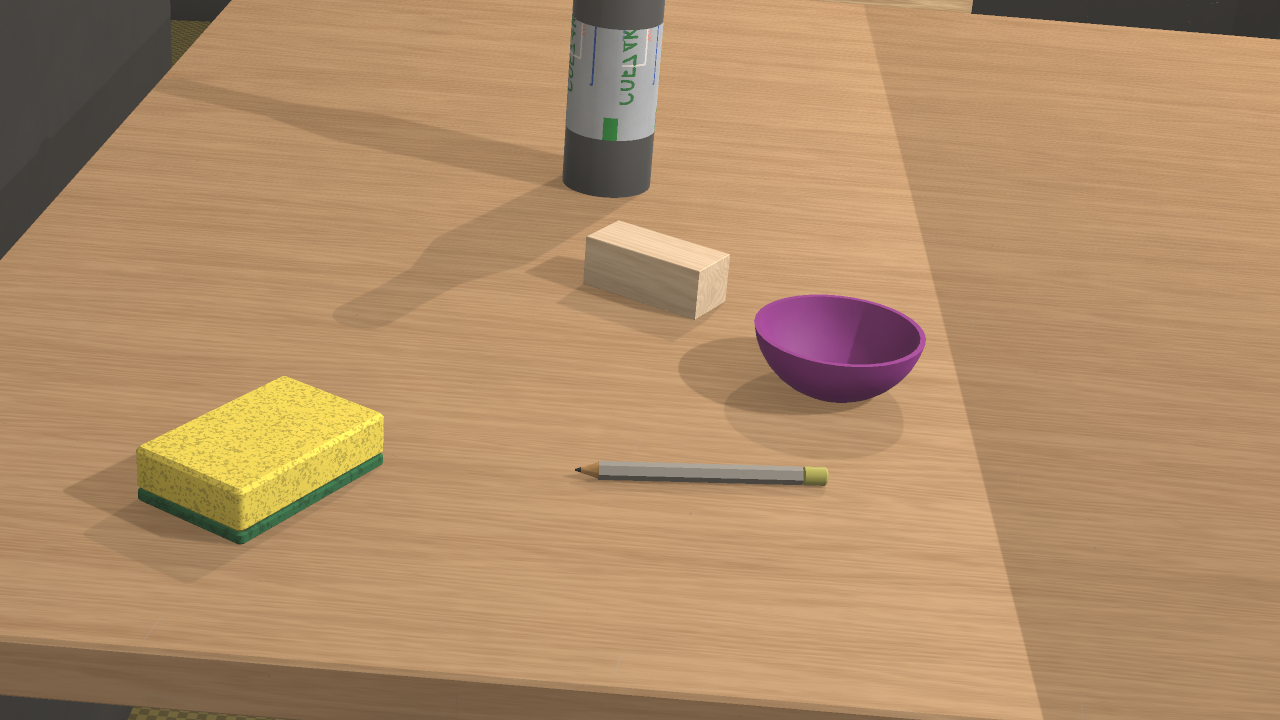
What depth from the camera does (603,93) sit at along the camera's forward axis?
1.256 meters

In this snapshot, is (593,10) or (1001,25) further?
(1001,25)

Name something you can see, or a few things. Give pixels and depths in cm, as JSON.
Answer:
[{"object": "pencil", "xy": [706, 473], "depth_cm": 93.8}, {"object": "bowl", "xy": [838, 342], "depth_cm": 107.6}]

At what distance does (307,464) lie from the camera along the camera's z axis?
0.882m

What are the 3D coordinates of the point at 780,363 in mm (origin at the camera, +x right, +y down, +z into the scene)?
(74, 2, 1014)

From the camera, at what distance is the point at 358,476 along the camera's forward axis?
91.9 cm

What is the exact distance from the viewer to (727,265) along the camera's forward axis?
113.2cm

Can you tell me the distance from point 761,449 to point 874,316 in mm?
135

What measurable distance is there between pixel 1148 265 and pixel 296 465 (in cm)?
62.2

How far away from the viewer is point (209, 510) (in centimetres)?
86.1

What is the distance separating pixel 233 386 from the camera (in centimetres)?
99.8

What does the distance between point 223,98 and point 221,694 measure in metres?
0.716

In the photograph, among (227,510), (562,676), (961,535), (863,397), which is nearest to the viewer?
(562,676)

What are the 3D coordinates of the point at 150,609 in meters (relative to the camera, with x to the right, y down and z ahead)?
(-0.205, 0.105, 0.808)

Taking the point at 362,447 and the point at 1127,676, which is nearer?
the point at 1127,676

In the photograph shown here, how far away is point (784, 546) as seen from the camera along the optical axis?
35.17 inches

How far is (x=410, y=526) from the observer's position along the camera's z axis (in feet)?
2.902

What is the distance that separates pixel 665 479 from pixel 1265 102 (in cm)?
87.9
